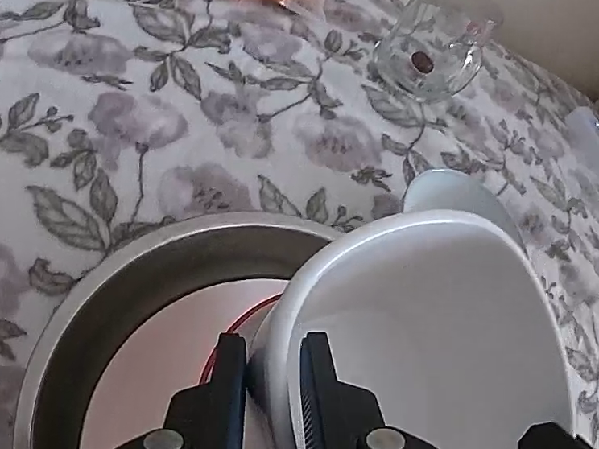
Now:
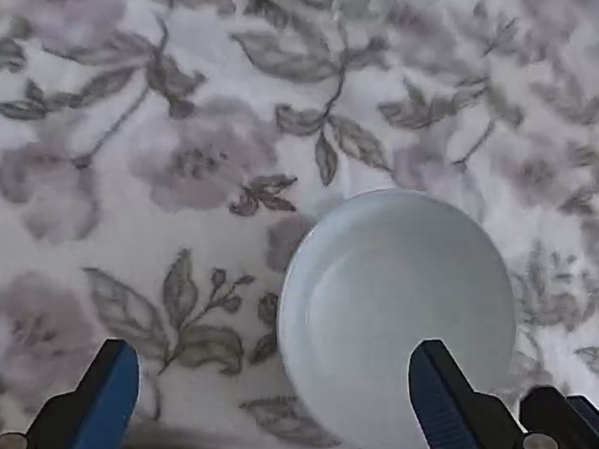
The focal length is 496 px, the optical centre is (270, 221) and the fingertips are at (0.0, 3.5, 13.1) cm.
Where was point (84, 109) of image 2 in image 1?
[268, 91]
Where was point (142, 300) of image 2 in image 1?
[292, 206]
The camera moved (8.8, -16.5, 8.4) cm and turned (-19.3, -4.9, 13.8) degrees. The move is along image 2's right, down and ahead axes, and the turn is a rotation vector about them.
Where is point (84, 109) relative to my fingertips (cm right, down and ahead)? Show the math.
Match in image 1: (268, 91)
Lens distortion: large, but it has little effect on this depth
With the camera's turn undone = (268, 91) rotated by (19.3, 4.9, -13.8) degrees = (255, -112)
Parallax in y = -112 - 109 = -221 px
Pixels from centre = -112 - 221 = -333 px
Depth = (focal length × move down - pixels from centre × move ahead) / parallax = (496 × (-16.5) - (-333) × 8.4) / (-221) = (-8184 - (-2797.2)) / (-221) = -5386.8 / (-221) = 24.4 cm
Right of the camera ≈ -9.7 cm
Down from the camera ≈ -5.9 cm
From the fingertips = (right, down, depth) - fingertips = (-9.7, -5.9, 24.4) - (0.0, 3.5, 13.1) = (-9.7, -9.4, 11.3) cm
If I closed now, would that point be between the fingertips? no
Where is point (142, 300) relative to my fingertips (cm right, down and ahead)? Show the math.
Match in image 1: (292, 206)
Lens distortion: small
With the camera's turn undone = (292, 206) rotated by (19.3, 4.9, -13.8) degrees = (312, 20)
Parallax in y = 20 - 300 = -280 px
Pixels from centre = 20 - 221 = -201 px
Depth = (focal length × move down - pixels from centre × move ahead) / parallax = (496 × (-16.5) - (-201) × 8.4) / (-280) = (-8184 - (-1688.4)) / (-280) = -6495.6 / (-280) = 23.2 cm
Right of the camera ≈ -6.2 cm
Down from the camera ≈ 3.8 cm
From the fingertips = (right, down, depth) - fingertips = (-6.2, 3.8, 23.2) - (0.0, 3.5, 13.1) = (-6.2, 0.3, 10.1) cm
If I closed now, would that point be between the fingertips? no
